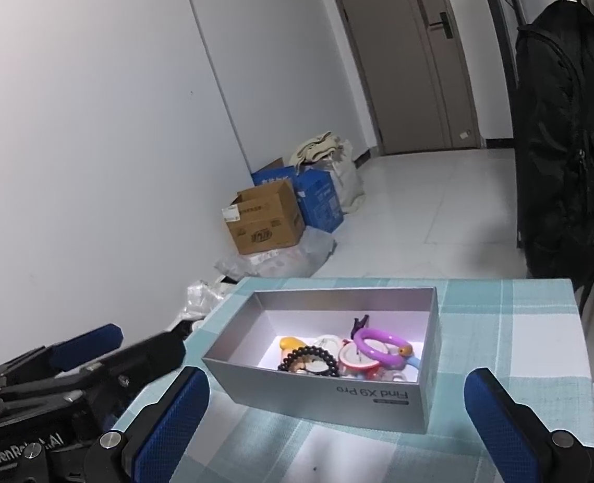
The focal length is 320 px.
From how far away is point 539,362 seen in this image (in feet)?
0.616

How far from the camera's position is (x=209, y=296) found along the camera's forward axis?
3.716ft

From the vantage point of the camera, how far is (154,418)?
2.86 inches

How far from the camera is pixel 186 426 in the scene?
82 millimetres

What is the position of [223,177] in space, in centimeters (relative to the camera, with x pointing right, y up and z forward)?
(-31.9, 27.6, 134.8)

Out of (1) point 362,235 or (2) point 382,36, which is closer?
(1) point 362,235

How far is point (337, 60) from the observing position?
2.184 m

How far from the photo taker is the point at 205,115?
4.117 ft

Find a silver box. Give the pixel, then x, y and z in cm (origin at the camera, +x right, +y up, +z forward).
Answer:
(330,391), at (2.0, -9.8, 19.5)

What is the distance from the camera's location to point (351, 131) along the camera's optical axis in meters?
2.338

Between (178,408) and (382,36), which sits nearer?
(178,408)

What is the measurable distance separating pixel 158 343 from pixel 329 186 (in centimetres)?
141.8

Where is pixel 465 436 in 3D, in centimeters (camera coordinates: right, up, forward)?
(11.2, -13.1, 16.7)

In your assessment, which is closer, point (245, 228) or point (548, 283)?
point (548, 283)

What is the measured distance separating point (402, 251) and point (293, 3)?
1777mm

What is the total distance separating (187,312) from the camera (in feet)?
3.782

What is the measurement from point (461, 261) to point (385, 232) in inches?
16.41

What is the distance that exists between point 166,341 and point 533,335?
0.277 metres

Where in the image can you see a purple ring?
(379, 345)
